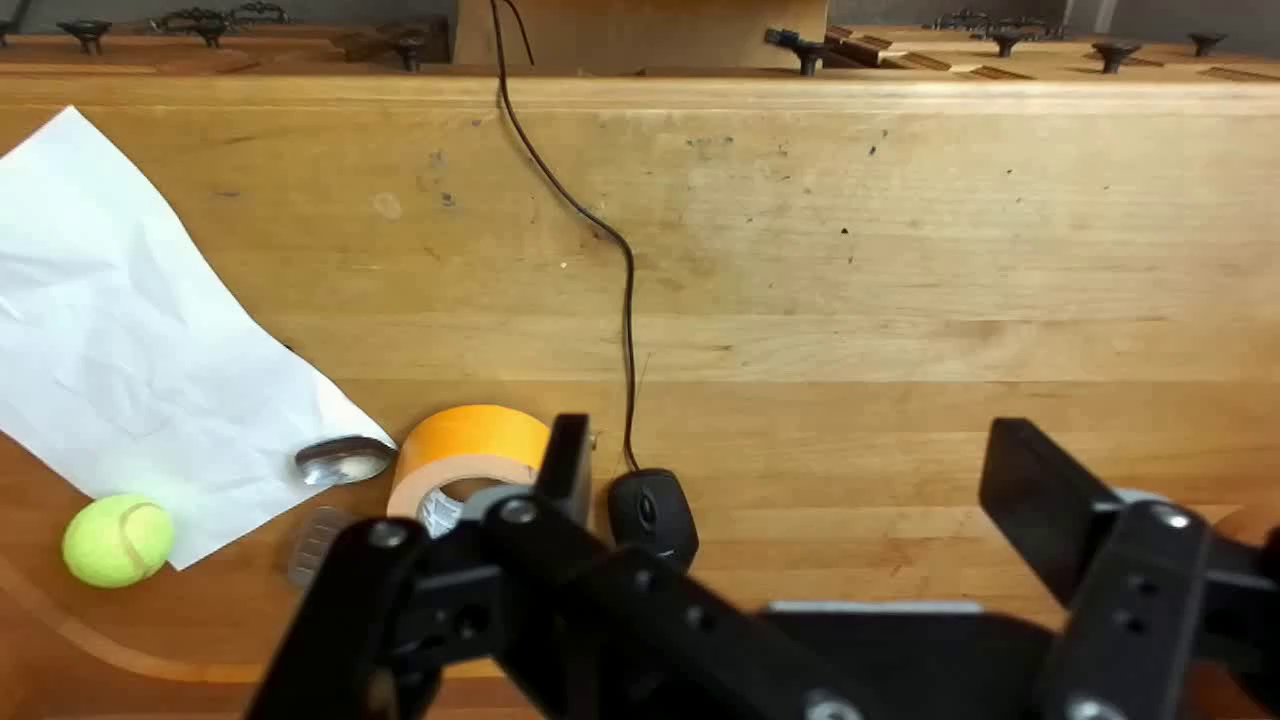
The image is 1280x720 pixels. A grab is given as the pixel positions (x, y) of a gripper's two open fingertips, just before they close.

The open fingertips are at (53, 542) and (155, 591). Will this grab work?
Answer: No

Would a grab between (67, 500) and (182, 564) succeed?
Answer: Yes

